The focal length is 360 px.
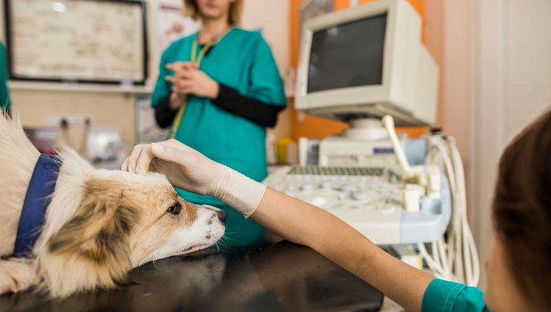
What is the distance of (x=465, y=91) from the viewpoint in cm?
165

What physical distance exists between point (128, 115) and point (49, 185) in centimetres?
235

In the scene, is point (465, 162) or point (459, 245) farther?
point (465, 162)

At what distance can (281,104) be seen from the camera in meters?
1.33

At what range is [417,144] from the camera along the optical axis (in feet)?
4.15

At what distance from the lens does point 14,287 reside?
0.44m

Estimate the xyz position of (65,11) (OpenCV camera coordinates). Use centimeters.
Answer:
(-144, -99, 245)

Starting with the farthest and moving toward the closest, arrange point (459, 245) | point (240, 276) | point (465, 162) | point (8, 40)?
point (8, 40) > point (465, 162) > point (459, 245) > point (240, 276)

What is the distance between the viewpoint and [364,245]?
598mm

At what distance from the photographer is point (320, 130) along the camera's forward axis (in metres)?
2.36

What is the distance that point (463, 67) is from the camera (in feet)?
5.41

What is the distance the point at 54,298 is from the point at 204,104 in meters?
0.88

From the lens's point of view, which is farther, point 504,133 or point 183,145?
point 504,133

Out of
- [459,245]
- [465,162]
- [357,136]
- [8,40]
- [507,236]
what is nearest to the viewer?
[507,236]

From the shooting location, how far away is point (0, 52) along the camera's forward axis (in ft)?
4.28

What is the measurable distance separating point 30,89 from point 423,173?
8.62 feet

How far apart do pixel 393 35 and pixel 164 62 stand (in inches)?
33.9

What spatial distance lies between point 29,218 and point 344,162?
100 cm

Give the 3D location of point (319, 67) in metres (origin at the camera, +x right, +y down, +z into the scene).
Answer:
(0.15, -0.31, 1.26)

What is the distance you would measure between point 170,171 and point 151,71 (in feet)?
7.37

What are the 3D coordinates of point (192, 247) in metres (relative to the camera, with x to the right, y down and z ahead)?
(-0.14, 0.16, 0.62)

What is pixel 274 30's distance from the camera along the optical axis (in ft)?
9.58

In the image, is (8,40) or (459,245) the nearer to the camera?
(459,245)
